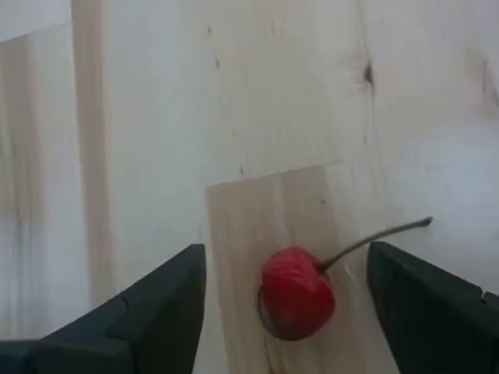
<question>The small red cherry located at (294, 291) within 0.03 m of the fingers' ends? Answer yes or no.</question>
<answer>yes</answer>
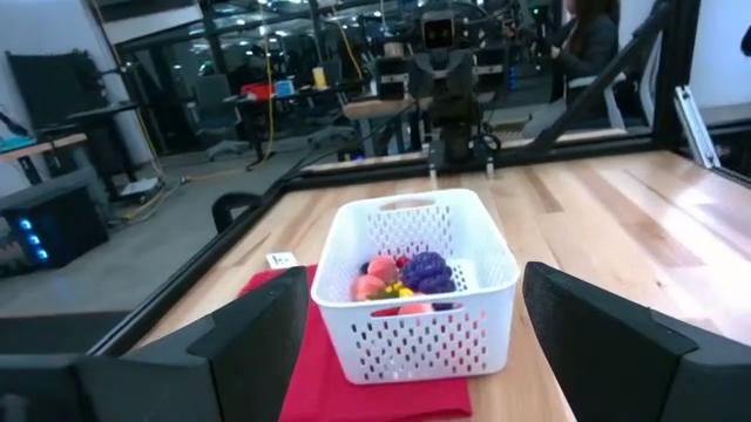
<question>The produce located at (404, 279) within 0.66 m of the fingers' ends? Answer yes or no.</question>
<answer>yes</answer>
